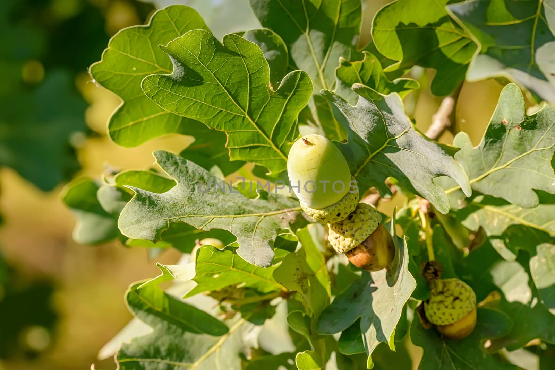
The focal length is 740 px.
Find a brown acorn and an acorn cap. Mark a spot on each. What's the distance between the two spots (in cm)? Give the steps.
Brown acorn: at (363, 238), depth ≈ 22.7 cm
Acorn cap: at (334, 209), depth ≈ 22.3 cm
Offset in the image plane ≈ 1.3 cm
Depth offset = 22.7 − 22.3 = 0.4 cm
Total distance = √(offset in the image plane² + depth offset²) = √(1.3² + 0.4²) = 1.4 cm
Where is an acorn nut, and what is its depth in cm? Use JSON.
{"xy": [321, 179], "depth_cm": 21.4}
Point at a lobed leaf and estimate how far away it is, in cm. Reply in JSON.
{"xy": [210, 210], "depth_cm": 23.0}
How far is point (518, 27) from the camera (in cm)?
24.5
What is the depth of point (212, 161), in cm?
27.0
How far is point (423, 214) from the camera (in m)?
0.253
